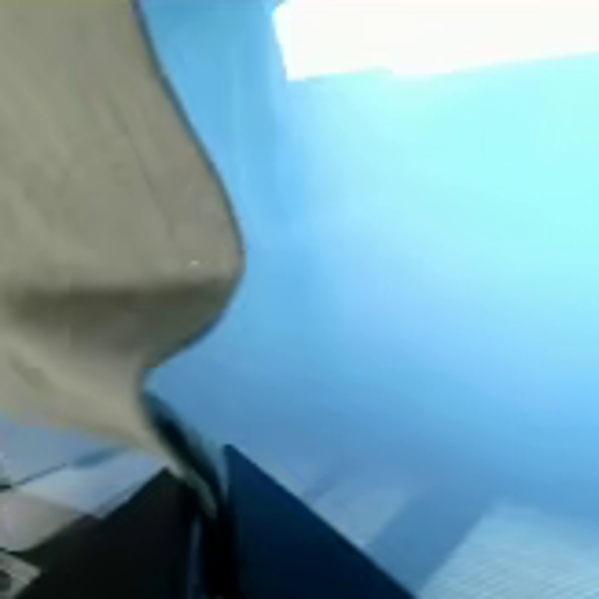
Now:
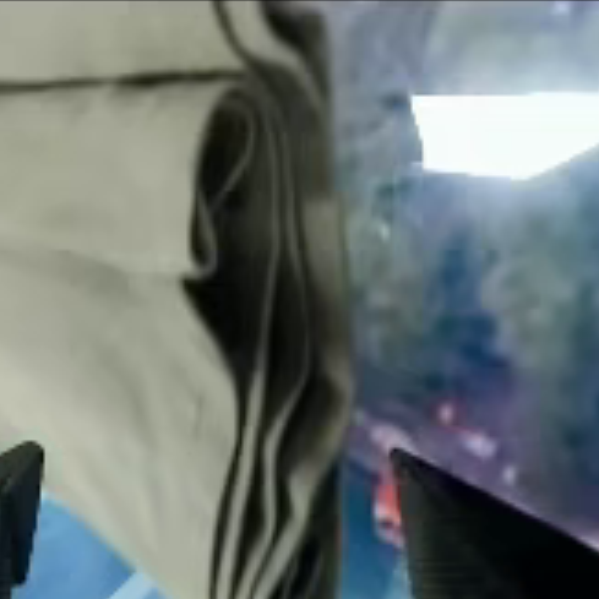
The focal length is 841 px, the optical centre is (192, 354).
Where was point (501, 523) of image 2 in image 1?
on the gripper
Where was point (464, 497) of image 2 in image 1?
on the gripper
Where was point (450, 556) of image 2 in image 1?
on the gripper
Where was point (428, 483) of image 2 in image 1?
on the gripper
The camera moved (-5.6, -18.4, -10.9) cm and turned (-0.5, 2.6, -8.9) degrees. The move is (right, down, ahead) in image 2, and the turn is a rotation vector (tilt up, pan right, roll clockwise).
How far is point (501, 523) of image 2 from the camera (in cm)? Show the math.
Match in image 1: it moves with the camera, so can't triangulate
Depth ~ 12.8 cm
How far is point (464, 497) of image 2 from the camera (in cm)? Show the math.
Match in image 1: it moves with the camera, so can't triangulate
Depth ~ 13.9 cm
